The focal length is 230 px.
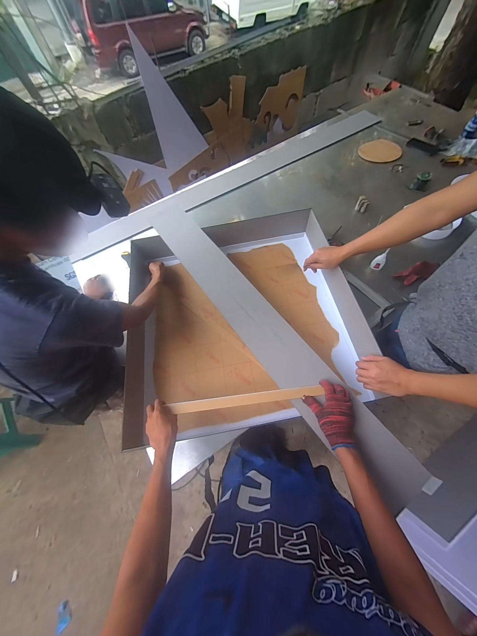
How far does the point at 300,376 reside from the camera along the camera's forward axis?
0.647 m

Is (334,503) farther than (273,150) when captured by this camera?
No

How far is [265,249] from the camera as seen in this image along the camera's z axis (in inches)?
40.59

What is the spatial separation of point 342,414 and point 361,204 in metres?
0.983

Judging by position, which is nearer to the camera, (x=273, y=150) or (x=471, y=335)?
(x=471, y=335)

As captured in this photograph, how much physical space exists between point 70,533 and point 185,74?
8.462ft

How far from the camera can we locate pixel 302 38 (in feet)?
4.897

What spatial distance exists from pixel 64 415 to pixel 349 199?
4.641 feet

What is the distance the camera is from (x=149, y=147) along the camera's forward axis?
60.24 inches

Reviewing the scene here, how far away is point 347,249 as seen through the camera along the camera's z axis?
0.754 meters

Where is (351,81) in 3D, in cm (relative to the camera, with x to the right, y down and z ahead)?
(95.5, -200.1, 191.0)

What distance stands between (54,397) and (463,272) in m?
1.050

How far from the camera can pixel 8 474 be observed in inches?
50.20

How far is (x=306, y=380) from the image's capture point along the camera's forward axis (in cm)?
63.8

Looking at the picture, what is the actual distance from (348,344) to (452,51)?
7.540ft

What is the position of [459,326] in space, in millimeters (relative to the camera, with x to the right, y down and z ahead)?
(509, 19, 519)

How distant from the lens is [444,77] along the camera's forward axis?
1.679 meters

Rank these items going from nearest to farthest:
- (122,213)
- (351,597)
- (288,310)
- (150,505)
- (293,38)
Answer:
(351,597), (150,505), (122,213), (288,310), (293,38)

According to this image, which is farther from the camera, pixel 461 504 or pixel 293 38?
pixel 293 38

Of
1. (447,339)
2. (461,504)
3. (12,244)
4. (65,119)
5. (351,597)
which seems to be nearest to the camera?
(351,597)

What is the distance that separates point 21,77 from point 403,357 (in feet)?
6.646

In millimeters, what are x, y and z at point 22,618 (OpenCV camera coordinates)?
(-975, 1358, 1021)

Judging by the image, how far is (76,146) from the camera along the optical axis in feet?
4.353
